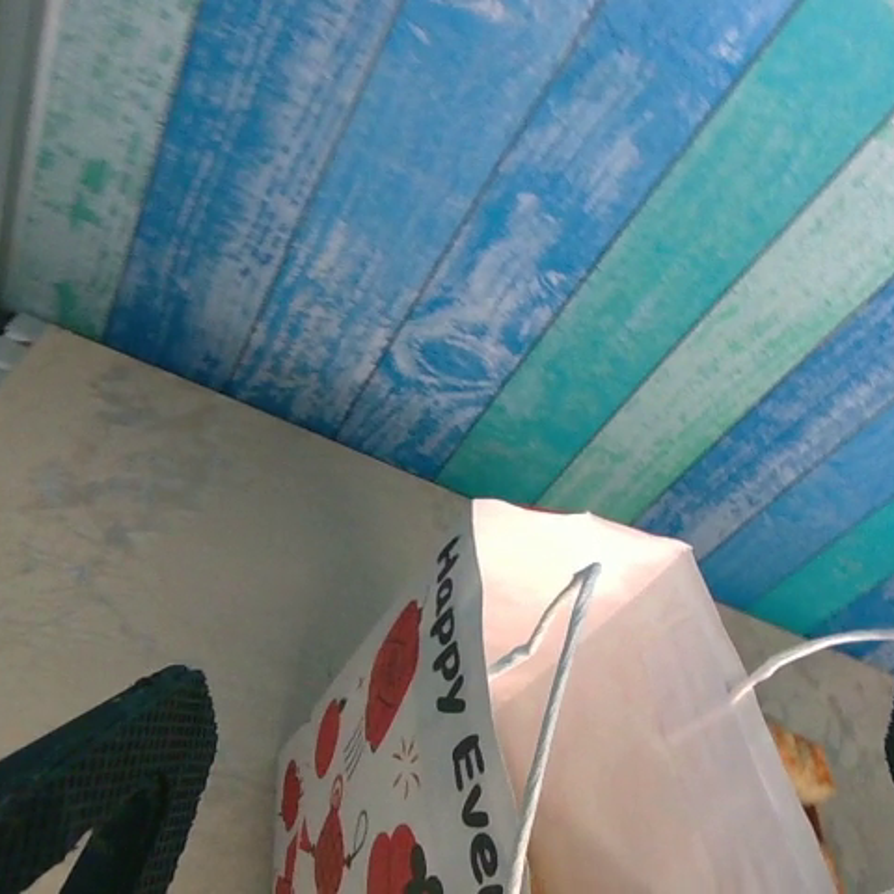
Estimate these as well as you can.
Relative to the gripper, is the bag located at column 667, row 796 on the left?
nope
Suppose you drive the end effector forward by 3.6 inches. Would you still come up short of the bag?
yep
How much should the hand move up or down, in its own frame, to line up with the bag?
Relative to where the jaws point in the wrist view, the bag is 8.1 inches down.
